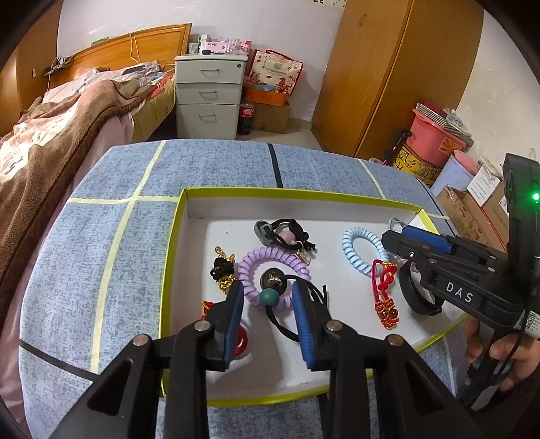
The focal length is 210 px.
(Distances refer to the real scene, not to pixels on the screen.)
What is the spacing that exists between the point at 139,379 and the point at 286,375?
9.8cm

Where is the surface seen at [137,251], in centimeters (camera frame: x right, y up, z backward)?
(-10.7, -1.5, -14.8)

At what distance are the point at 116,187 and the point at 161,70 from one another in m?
1.388

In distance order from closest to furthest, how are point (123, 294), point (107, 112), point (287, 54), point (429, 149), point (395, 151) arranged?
1. point (123, 294)
2. point (107, 112)
3. point (429, 149)
4. point (395, 151)
5. point (287, 54)

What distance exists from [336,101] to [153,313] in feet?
4.694

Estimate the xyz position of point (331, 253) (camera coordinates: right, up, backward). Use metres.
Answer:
(0.059, -0.019, -0.181)

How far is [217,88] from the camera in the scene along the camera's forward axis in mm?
932

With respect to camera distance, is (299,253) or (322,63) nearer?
(299,253)

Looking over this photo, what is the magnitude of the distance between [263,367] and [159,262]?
109 mm

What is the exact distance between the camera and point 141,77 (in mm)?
813

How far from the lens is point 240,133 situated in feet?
4.364

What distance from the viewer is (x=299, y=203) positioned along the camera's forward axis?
7.40 inches

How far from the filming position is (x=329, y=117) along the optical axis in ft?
4.028

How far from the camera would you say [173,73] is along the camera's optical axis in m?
0.941

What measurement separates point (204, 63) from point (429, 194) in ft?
3.765

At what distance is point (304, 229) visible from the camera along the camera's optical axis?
0.636 ft

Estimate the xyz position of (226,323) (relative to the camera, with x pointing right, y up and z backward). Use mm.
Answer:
(-17, -38, -80)

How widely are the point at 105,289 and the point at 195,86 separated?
1.185 metres

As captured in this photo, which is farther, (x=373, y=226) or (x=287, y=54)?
(x=287, y=54)

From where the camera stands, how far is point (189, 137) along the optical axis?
115.8 centimetres

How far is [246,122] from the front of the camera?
4.172ft

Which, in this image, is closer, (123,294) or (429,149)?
(123,294)

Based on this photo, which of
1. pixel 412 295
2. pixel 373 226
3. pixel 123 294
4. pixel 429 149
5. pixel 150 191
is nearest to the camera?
pixel 123 294
